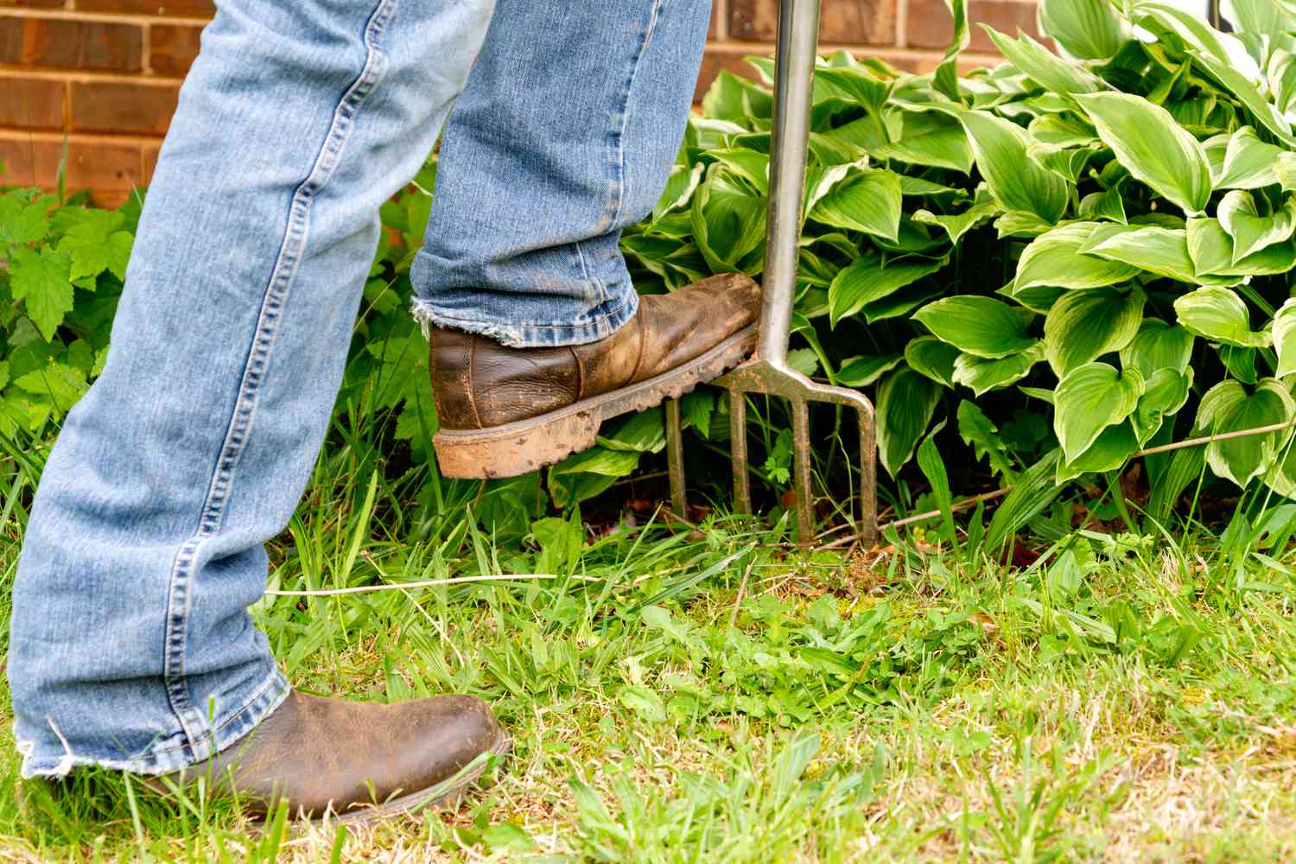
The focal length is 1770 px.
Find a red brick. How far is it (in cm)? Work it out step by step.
Pixel: (122, 106)
Edges: (72, 106), (174, 106)
Apparent span = 174 - 72 = 102 px
Physical span ~ 13.6 cm
Depth = focal length * physical span / apparent span = 1770 * 13.6 / 102 = 236.0 cm
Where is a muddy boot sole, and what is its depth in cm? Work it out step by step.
Pixel: (577, 420)
Edges: (442, 472), (753, 350)
Apparent span = sqrt((753 - 442)**2 + (472 - 350)**2) = 334 px
Physical span ~ 32.2 cm
Depth = focal length * physical span / apparent span = 1770 * 32.2 / 334 = 170.6 cm
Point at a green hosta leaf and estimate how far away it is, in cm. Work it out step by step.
Pixel: (1153, 147)
Edges: (1093, 93), (1210, 199)
Apparent span = sqrt((1210 - 1093)**2 + (199 - 93)**2) = 158 px
Physical span ~ 15.1 cm
Depth = focal length * physical span / apparent span = 1770 * 15.1 / 158 = 169.2 cm
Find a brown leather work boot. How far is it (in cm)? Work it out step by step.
Pixel: (355, 758)
Edges: (148, 781), (508, 740)
Apparent span = sqrt((508 - 148)**2 + (781 - 740)**2) = 362 px
Physical span ~ 28.9 cm
Depth = focal length * physical span / apparent span = 1770 * 28.9 / 362 = 141.3 cm
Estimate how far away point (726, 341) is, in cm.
181.2
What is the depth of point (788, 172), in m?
1.764
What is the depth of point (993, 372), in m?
1.744
